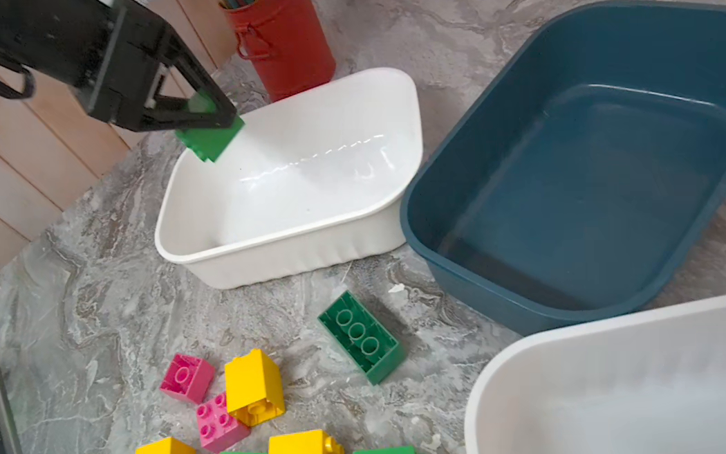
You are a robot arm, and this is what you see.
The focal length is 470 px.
Now determine: pixel (166, 219) or pixel (672, 217), which is farther from the camera?
A) pixel (672, 217) B) pixel (166, 219)
B
Quick one: depth of the long dark green brick near (361, 334)?
A) 13.3 inches B) 25.4 inches C) 48.3 inches
A
Camera distance of pixel (69, 198)?
A) 27.4 inches B) 196.5 inches C) 101.9 inches D) 52.8 inches
A
